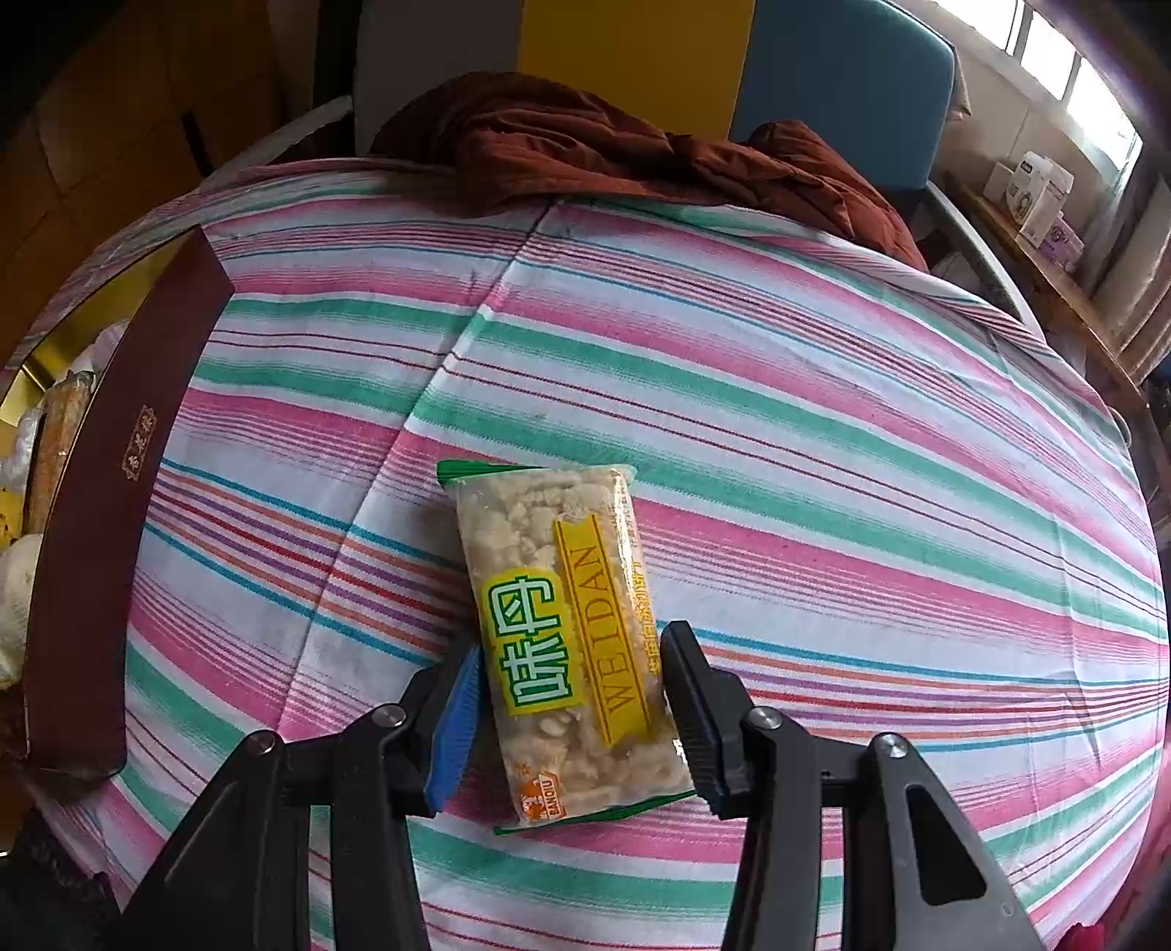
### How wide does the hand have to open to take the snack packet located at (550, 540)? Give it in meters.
It's about 0.043m across.

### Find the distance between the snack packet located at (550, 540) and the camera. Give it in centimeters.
Estimated at 11.7cm.

